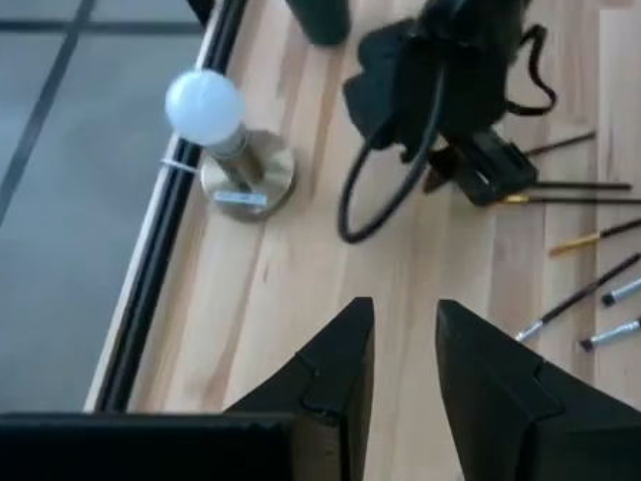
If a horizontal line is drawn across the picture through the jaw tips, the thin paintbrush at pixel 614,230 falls above it.
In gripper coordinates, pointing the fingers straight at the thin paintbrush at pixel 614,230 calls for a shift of 21.0 cm right and 6.7 cm down.
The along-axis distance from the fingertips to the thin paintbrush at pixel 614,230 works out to 28.9 cm.
